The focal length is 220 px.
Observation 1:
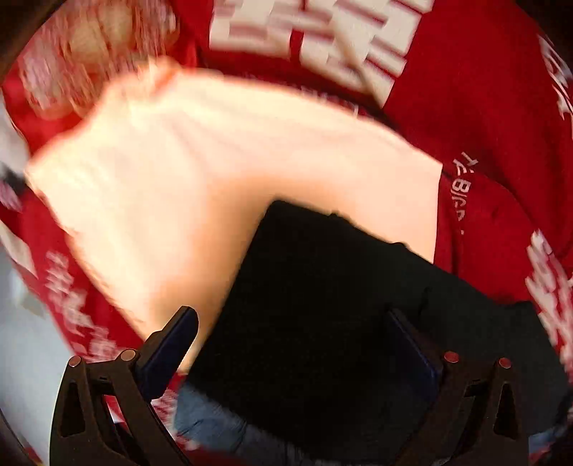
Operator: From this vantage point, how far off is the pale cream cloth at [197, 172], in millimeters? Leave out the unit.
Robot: 173
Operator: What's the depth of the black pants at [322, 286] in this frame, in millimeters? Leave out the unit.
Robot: 115
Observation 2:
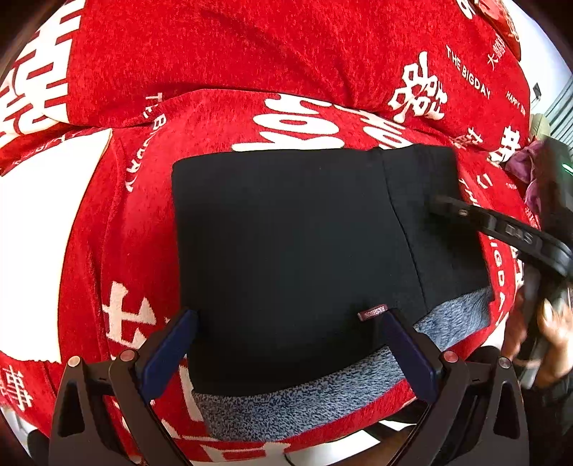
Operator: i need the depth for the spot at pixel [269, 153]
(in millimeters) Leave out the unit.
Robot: 156
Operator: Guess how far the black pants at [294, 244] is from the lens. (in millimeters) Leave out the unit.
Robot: 124
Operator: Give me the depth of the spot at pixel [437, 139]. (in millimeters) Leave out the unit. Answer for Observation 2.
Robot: 452
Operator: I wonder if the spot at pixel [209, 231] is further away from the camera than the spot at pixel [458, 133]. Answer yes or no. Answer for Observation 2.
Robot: No
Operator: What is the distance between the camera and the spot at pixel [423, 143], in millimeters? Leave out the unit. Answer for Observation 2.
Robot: 398
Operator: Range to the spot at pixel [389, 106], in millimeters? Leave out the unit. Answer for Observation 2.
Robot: 377
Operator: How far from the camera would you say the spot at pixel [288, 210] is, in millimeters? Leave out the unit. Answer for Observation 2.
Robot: 132
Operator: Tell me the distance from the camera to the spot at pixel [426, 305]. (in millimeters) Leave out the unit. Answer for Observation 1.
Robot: 112
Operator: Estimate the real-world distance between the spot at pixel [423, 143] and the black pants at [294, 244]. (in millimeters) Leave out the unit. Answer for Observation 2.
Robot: 467
